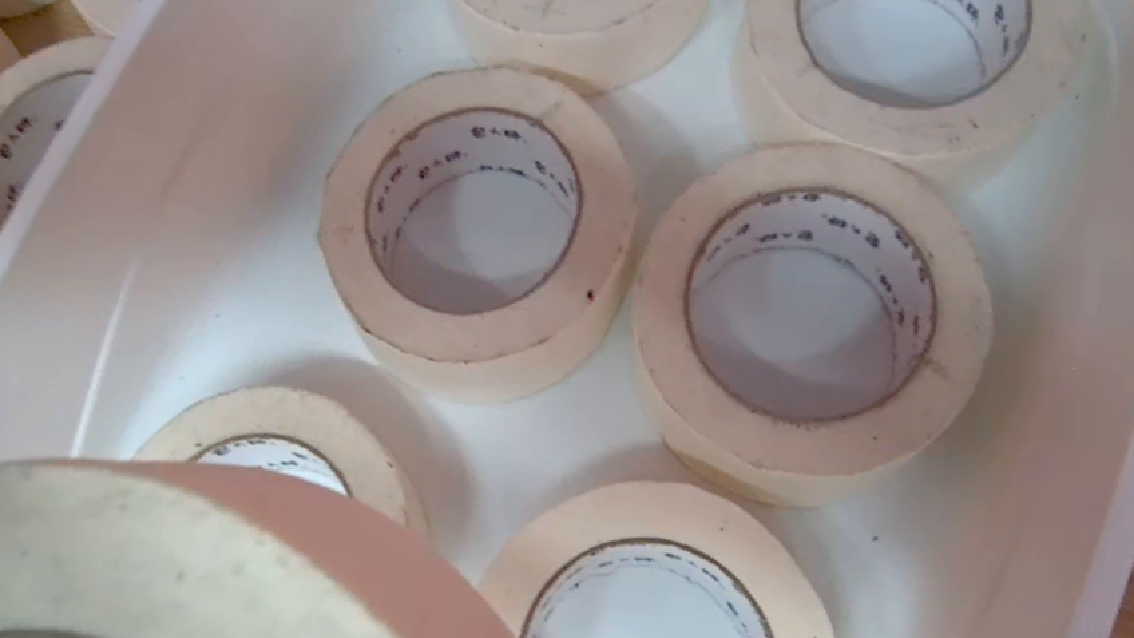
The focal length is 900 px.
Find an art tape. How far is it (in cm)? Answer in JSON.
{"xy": [812, 327], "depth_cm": 33.8}
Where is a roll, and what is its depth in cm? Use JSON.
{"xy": [589, 3], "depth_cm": 34.8}
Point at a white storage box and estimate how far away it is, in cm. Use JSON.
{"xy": [151, 293], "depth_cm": 36.0}
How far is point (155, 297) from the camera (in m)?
0.36
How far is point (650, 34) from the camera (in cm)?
35.4
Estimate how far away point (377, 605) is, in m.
0.09
